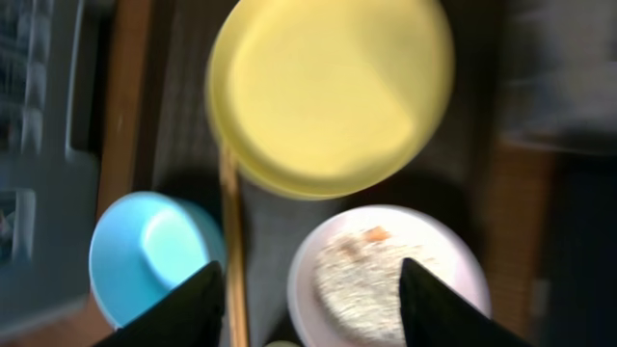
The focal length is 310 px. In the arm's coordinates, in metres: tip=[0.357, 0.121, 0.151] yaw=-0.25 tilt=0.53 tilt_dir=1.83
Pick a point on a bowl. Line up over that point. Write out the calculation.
Bowl: at (397, 218)
Where the gripper would land: (360, 224)
Error right in the picture: about 0.027 m
Error up in the picture: about 0.006 m
Picture right, in the arm's axes = (cos(yaw), sin(yaw)) = (cos(-0.25), sin(-0.25)) = (0.969, -0.247)
Picture up, in the arm's axes = (-sin(yaw), cos(yaw)) = (0.247, 0.969)
Move = error right * picture right + error up * picture up = 0.027 * (0.969, -0.247) + 0.006 * (0.247, 0.969) = (0.028, -0.001) m
Target = tip + move = (0.357, 0.121) + (0.028, -0.001) = (0.385, 0.120) m
Distance to move = sqrt(0.028^2 + (-0.001)^2) = 0.028 m
Lined up to begin with (within 0.02 m)? 0.028 >= 0.02, so no
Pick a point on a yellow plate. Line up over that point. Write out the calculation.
Yellow plate: at (331, 68)
Where the gripper would land: (360, 224)
Error right in the picture: about -0.023 m
Error up in the picture: about 0.123 m
Picture right, in the arm's axes = (cos(yaw), sin(yaw)) = (cos(-0.25), sin(-0.25)) = (0.969, -0.247)
Picture up, in the arm's axes = (-sin(yaw), cos(yaw)) = (0.247, 0.969)
Move = error right * picture right + error up * picture up = -0.023 * (0.969, -0.247) + 0.123 * (0.247, 0.969) = (0.008, 0.125) m
Target = tip + move = (0.357, 0.121) + (0.008, 0.125) = (0.365, 0.246) m
Distance to move = sqrt(0.008^2 + 0.125^2) = 0.125 m
Lined up to begin with (within 0.02 m)? 0.125 >= 0.02, so no
